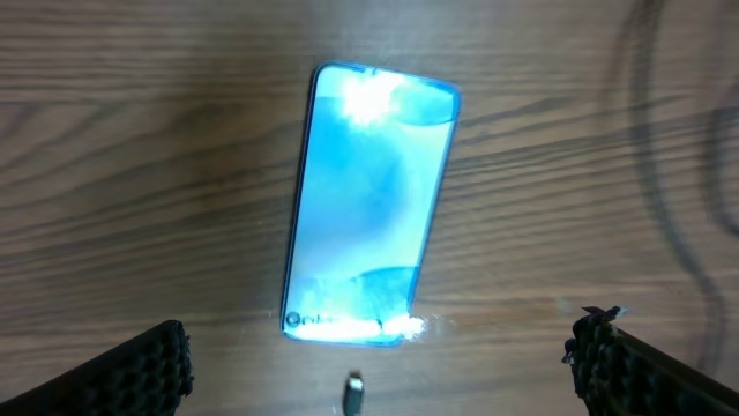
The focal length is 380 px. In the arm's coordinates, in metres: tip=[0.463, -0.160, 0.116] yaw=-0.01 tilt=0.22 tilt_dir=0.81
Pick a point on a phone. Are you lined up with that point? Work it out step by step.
Phone: at (383, 111)
Going straight down, the gripper lands at: (338, 210)
Offset right in the picture ≈ 0.022 m
Offset up in the picture ≈ 0.051 m
Picture right, in the arm's axes = (cos(yaw), sin(yaw)) = (cos(-0.01), sin(-0.01)) = (1.000, -0.010)
Picture up, in the arm's axes = (-sin(yaw), cos(yaw)) = (0.010, 1.000)
Move = offset right × picture right + offset up × picture up = 0.022 × (1.000, -0.010) + 0.051 × (0.010, 1.000) = (0.023, 0.051) m
New position = tip + move = (0.463, -0.160) + (0.023, 0.051) = (0.486, -0.109) m
Length of the move = √(0.023² + 0.051²) = 0.056 m
Lined up (within 0.02 m)? 0.056 ≥ 0.02, so no
